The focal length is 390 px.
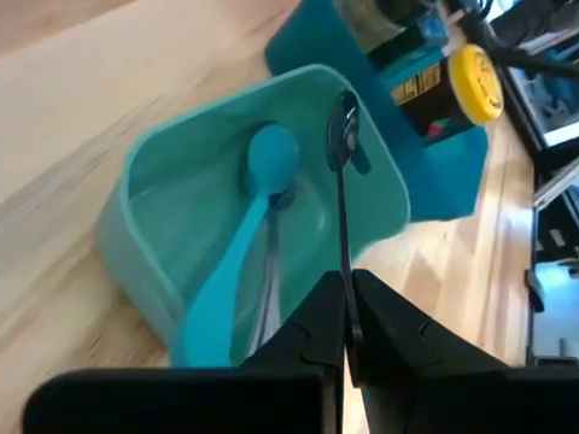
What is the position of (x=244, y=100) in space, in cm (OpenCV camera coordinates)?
(-2.0, -5.2, 17.6)

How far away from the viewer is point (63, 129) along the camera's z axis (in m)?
0.173

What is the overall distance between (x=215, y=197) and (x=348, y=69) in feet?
0.366

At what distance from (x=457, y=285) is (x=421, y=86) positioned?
214 mm

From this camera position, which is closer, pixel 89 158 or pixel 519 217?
pixel 89 158

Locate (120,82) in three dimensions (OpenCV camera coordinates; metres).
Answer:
(-0.082, -0.066, 0.196)

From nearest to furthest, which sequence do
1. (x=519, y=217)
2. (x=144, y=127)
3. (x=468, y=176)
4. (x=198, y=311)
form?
(x=198, y=311)
(x=144, y=127)
(x=468, y=176)
(x=519, y=217)

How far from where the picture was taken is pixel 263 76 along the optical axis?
10.51 inches

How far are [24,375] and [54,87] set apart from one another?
11.7cm

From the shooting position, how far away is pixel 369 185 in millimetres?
238

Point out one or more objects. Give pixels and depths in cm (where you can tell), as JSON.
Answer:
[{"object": "teal spoon", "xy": [243, 241], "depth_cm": 16.1}, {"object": "thin metal spoon", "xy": [343, 130]}]

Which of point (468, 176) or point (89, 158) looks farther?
point (468, 176)

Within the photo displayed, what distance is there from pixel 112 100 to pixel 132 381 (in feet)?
0.606

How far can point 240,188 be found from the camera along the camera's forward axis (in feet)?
0.747

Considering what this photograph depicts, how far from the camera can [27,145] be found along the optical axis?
0.163 meters

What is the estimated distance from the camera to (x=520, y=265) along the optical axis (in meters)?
0.506

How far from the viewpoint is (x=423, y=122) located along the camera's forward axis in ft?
0.809

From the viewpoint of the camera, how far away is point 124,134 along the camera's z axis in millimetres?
191
